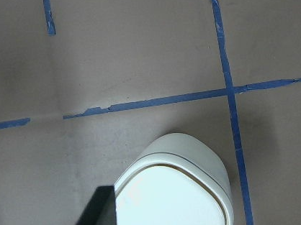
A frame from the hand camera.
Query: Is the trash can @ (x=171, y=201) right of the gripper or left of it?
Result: Left
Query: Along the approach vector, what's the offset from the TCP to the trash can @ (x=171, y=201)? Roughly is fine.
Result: About 7 inches
